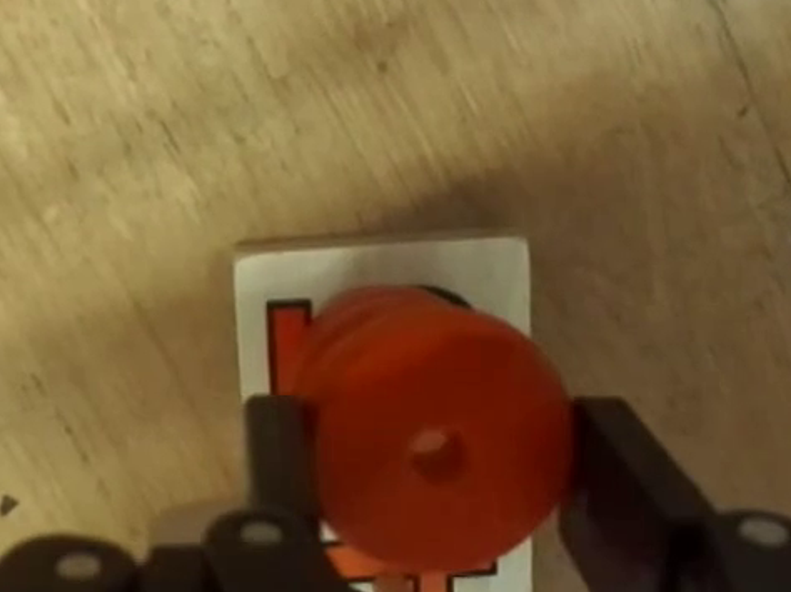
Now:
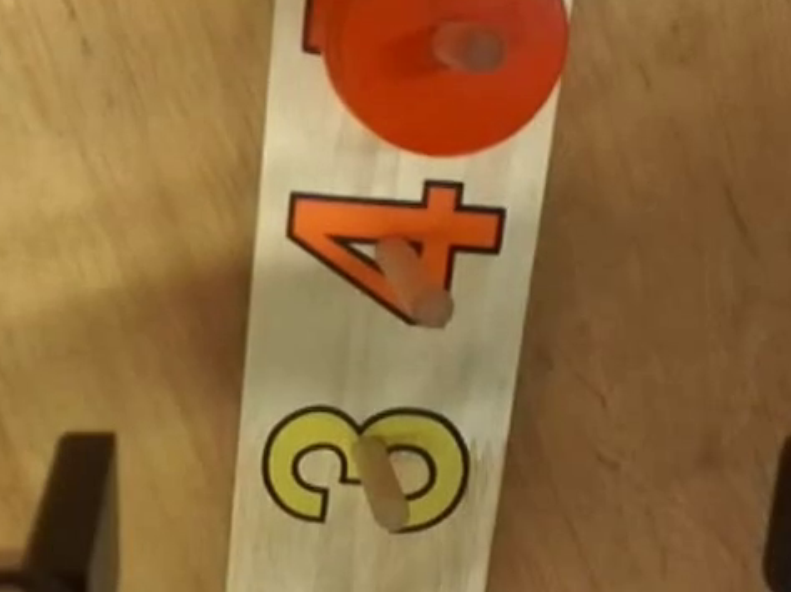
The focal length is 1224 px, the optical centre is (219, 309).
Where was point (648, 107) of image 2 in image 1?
hidden
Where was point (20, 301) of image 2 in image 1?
out of view
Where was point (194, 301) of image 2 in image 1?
out of view
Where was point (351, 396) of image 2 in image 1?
out of view
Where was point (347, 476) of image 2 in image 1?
out of view
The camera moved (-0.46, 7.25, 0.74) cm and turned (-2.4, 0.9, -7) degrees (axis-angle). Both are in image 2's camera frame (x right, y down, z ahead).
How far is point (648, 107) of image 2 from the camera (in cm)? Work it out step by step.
In image 1: hidden, so can't triangulate
Depth by eye ≈ 23.7 cm
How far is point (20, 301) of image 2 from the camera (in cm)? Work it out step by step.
In image 1: out of view, so can't triangulate
Depth by eye ≈ 24.9 cm
